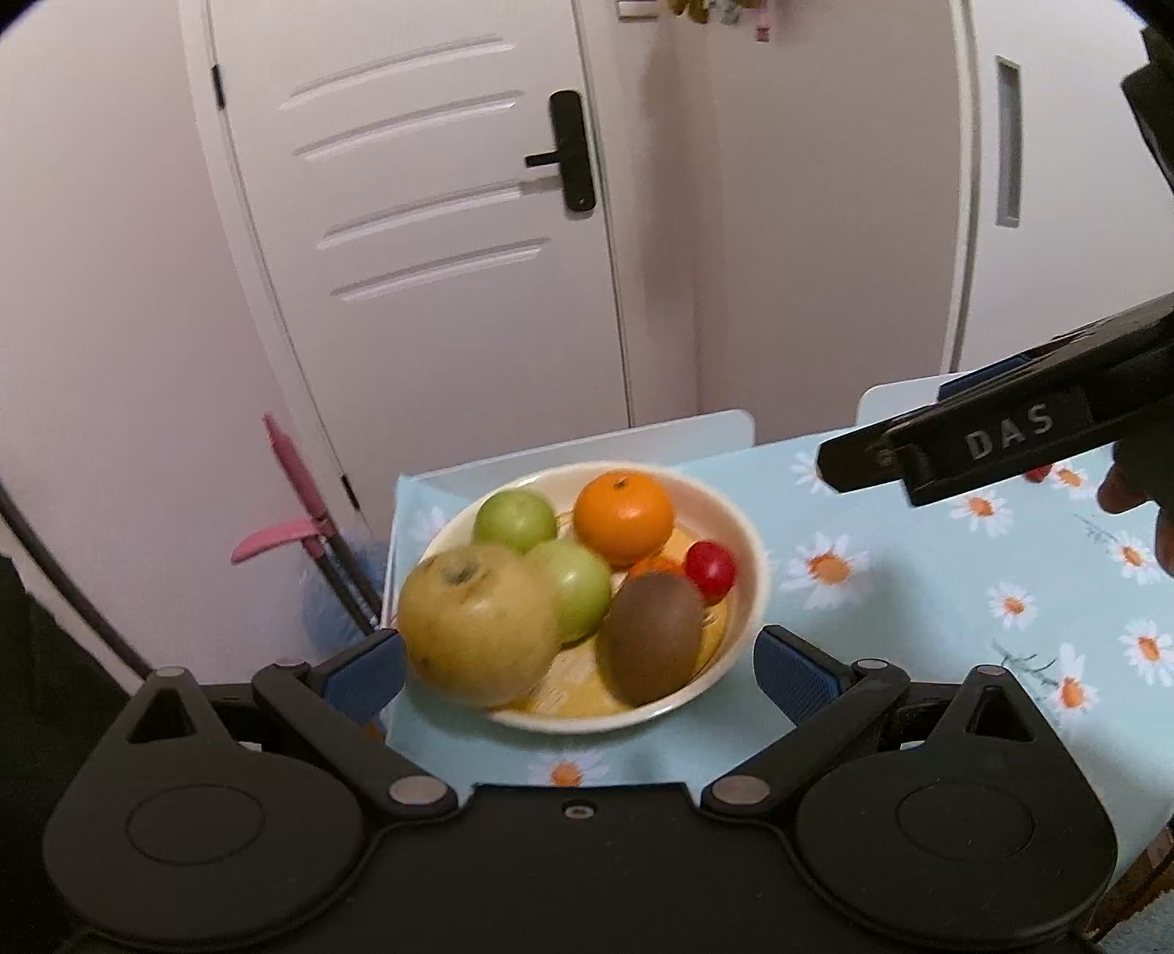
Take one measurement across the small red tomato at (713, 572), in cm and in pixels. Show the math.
Actual span ≈ 3.4 cm
Edges: (693, 544), (728, 592)
Span in the image = √((728 - 693)² + (592 - 544)²) = 59 px
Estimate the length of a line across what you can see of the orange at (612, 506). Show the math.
Actual span ≈ 5.9 cm
Edges: (585, 486), (664, 544)
Span in the image = √((664 - 585)² + (544 - 486)²) = 98 px
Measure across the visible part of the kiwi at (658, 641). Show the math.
Actual span ≈ 4.9 cm
Edges: (601, 625), (698, 652)
Span in the image = √((698 - 601)² + (652 - 625)²) = 101 px
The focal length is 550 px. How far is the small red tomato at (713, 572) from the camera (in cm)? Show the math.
Distance from the camera = focal length · actual span / span in the image = 550 · 3.4 / 59 = 31.7 cm
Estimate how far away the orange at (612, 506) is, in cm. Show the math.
Distance from the camera = focal length · actual span / span in the image = 550 · 5.9 / 98 = 33.1 cm
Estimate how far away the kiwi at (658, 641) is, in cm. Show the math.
Distance from the camera = focal length · actual span / span in the image = 550 · 4.9 / 101 = 26.7 cm
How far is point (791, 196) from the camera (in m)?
0.700
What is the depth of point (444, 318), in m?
1.172
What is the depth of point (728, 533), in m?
0.325
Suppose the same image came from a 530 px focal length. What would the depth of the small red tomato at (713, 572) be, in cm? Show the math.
Distance from the camera = focal length · actual span / span in the image = 530 · 3.4 / 59 = 30.5 cm
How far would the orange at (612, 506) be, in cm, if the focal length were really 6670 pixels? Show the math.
Distance from the camera = focal length · actual span / span in the image = 6670 · 5.9 / 98 = 401.6 cm
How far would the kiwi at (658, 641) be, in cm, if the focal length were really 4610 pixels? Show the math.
Distance from the camera = focal length · actual span / span in the image = 4610 · 4.9 / 101 = 223.7 cm
